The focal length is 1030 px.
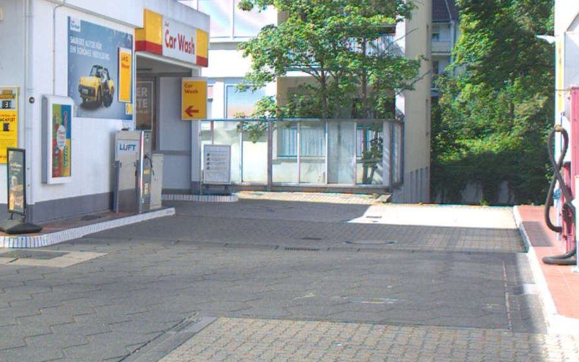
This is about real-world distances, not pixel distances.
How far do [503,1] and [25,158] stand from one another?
30.6 m

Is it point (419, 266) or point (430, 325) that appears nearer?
point (430, 325)

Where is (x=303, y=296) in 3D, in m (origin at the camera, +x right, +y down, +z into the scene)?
(0.13, 1.09, 10.38)

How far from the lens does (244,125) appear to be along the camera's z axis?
1196 inches

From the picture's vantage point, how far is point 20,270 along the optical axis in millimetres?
11619

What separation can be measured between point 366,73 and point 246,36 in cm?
574

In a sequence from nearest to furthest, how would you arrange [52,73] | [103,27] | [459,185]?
[52,73], [103,27], [459,185]

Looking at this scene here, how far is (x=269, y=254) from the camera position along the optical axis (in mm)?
13739

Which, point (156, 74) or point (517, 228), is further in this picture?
point (156, 74)

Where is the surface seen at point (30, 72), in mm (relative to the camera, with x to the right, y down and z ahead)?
(-3913, -1558, 15296)

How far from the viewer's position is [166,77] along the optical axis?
25.2 metres

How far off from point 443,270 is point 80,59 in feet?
26.4

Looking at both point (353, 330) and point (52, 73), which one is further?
point (52, 73)

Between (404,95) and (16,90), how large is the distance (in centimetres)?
1876

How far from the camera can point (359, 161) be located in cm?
3265

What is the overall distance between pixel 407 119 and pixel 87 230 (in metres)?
18.8

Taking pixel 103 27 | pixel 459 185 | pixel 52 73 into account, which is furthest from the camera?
pixel 459 185

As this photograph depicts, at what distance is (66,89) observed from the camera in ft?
55.3

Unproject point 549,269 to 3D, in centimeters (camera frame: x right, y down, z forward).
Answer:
(287, 93, 1190)

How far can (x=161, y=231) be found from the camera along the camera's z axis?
16.7 metres

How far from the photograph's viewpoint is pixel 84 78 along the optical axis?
692 inches

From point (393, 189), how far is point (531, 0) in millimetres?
14900

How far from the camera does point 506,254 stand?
47.4 feet
